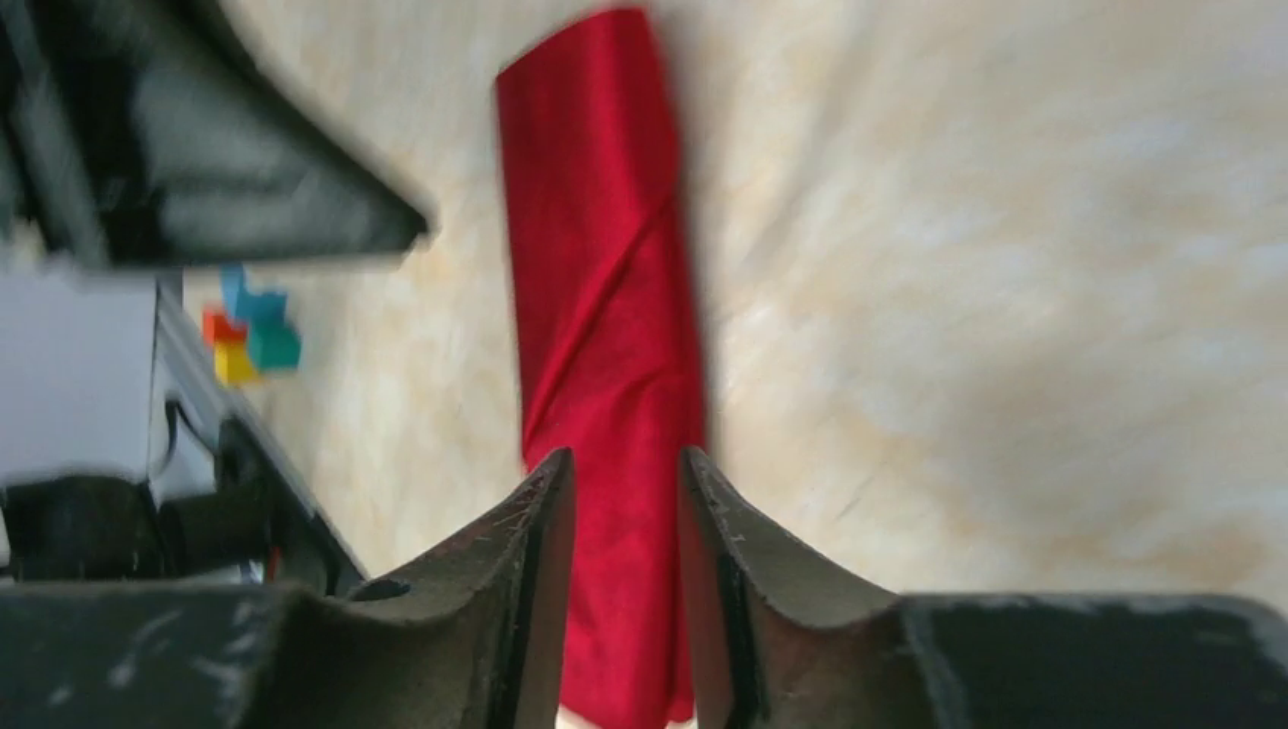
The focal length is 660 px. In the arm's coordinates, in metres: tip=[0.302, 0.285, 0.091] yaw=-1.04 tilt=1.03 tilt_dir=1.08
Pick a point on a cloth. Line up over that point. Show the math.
Cloth: at (609, 360)
Where the gripper would land: (792, 424)
Offset right in the image ≈ -0.054 m
Offset up in the image ≈ 0.019 m
Image right, in the arm's axes = (cos(yaw), sin(yaw)) = (cos(-1.04), sin(-1.04)) = (0.506, -0.862)
Image up, in the arm's axes = (-sin(yaw), cos(yaw)) = (0.862, 0.506)
Move = offset right * image right + offset up * image up = -0.054 * (0.506, -0.862) + 0.019 * (0.862, 0.506) = (-0.011, 0.056) m
Goal = tip + move = (0.302, 0.285) + (-0.011, 0.056) = (0.291, 0.341) m
Distance to move = sqrt((-0.011)^2 + 0.056^2) = 0.057 m
Lined up before moving (within 0.02 m)? 0.057 >= 0.02, so no
